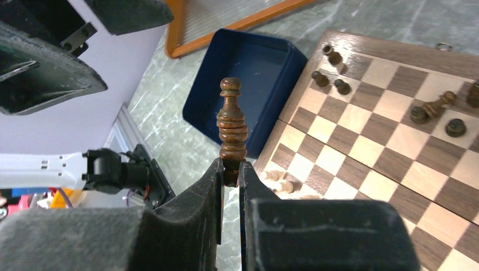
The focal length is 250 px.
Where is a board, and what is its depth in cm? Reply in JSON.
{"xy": [348, 148], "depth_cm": 29.6}
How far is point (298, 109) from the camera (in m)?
0.349
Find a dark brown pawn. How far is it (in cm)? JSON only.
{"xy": [230, 117], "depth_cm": 13.5}
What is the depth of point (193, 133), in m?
0.532
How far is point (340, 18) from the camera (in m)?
0.360
